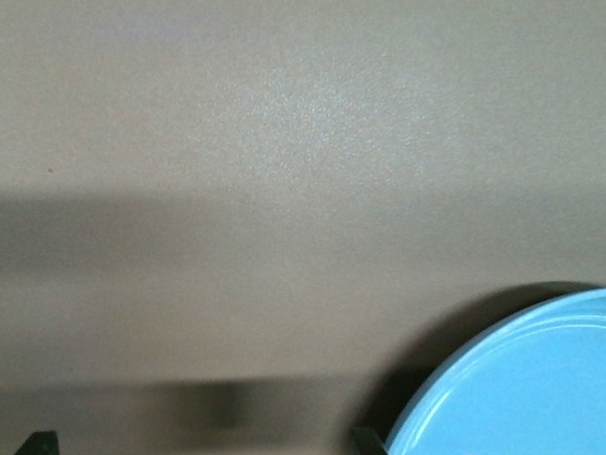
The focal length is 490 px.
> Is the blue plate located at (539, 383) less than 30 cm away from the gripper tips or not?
Yes.
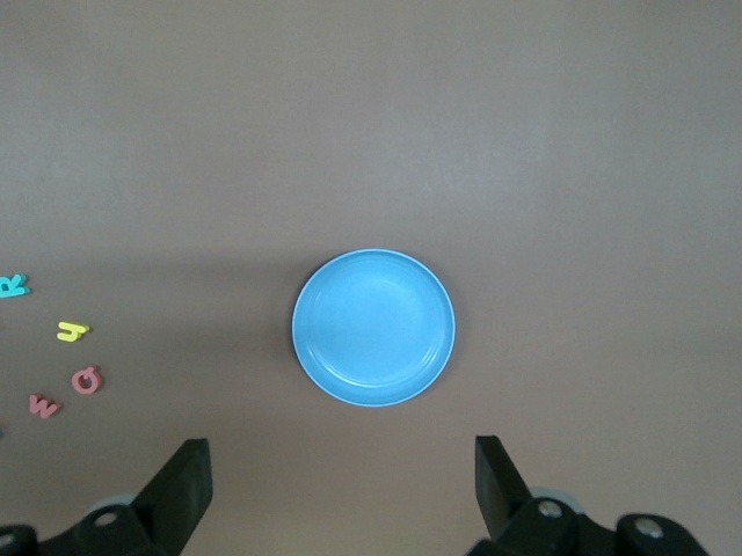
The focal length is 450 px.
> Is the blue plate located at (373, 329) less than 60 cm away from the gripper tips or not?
Yes.
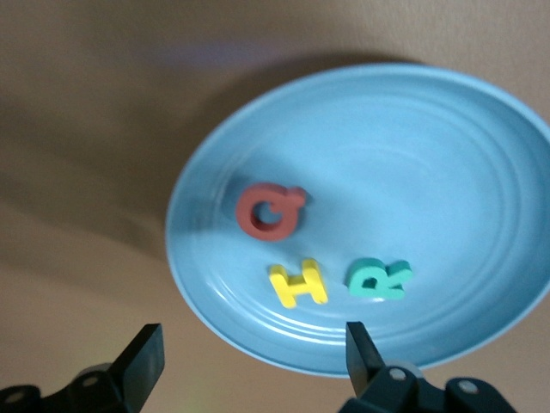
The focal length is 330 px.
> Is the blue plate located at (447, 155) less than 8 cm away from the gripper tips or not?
No.
